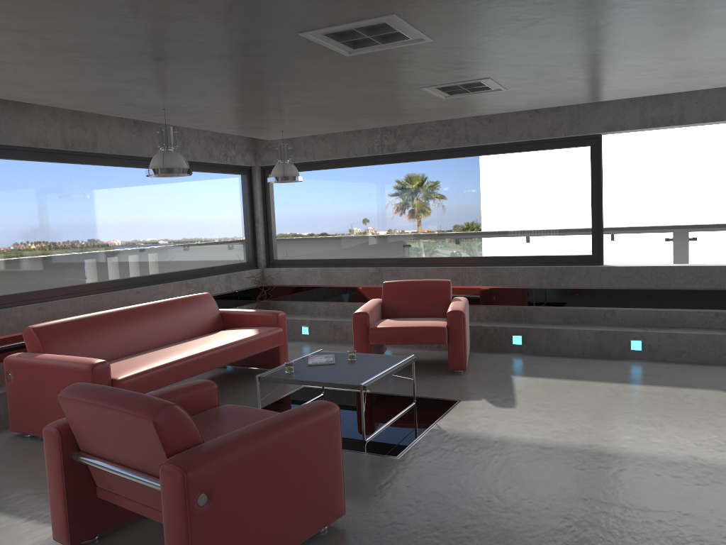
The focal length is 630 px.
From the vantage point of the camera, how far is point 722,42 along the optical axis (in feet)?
13.1

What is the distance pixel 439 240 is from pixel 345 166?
5.49ft

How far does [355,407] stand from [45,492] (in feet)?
8.07

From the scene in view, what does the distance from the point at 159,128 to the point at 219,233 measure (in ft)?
11.1

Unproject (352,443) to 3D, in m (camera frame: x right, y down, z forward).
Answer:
(-0.08, 1.25, 4.60)

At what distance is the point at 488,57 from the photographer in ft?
13.5

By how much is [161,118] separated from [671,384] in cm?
527

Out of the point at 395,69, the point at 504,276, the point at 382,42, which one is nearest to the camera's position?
the point at 382,42

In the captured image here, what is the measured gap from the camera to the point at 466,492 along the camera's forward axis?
3706 millimetres

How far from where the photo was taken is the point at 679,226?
875 cm

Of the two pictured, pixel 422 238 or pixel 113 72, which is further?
pixel 422 238

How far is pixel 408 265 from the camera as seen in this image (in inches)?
328

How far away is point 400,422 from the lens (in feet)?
16.5

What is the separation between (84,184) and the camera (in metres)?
6.67

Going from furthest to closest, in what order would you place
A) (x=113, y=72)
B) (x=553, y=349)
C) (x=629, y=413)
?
(x=553, y=349) > (x=629, y=413) > (x=113, y=72)

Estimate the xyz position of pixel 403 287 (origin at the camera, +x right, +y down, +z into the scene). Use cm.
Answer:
(47, 17, 730)

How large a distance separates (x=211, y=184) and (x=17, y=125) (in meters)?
2.90

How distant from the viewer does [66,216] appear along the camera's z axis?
6465 mm

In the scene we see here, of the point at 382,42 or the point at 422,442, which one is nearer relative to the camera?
the point at 382,42

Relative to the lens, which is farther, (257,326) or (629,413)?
(257,326)

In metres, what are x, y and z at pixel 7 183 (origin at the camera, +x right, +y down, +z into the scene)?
(-3.34, -0.83, 5.90)

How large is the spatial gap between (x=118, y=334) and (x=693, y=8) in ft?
16.7

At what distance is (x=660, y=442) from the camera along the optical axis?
4346 mm
